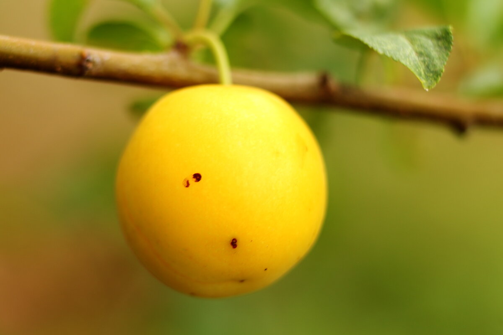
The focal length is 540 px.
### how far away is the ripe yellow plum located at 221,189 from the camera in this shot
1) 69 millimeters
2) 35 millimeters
1

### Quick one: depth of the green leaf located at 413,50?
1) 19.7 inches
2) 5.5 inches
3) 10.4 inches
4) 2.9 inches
4

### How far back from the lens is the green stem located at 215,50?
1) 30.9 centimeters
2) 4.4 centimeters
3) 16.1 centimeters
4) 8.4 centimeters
4

